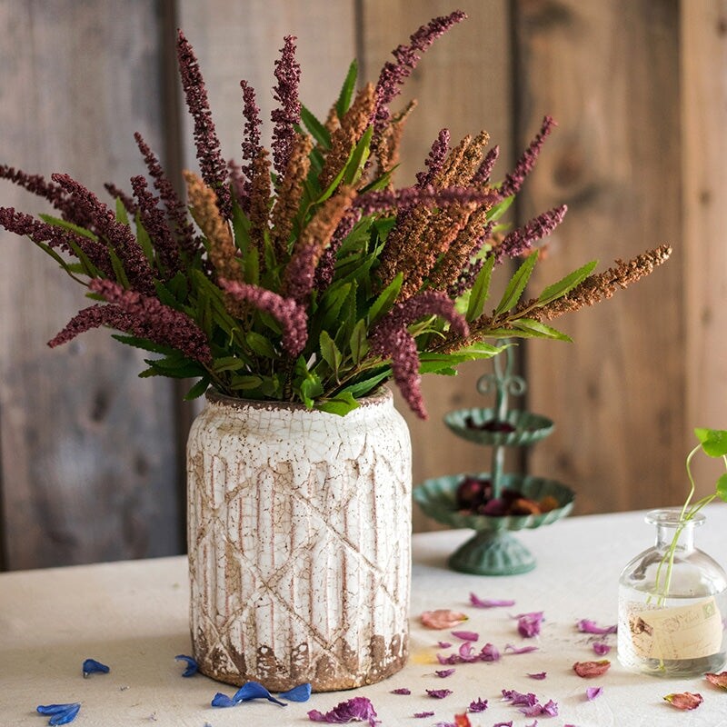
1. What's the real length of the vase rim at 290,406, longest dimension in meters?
0.127
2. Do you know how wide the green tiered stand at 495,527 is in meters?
0.133
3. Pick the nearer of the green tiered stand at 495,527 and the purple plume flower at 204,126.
purple plume flower
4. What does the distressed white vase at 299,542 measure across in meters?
0.150
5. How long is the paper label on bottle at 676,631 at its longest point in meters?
0.064
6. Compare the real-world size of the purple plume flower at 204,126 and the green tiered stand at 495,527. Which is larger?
green tiered stand
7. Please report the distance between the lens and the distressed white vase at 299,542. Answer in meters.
1.171
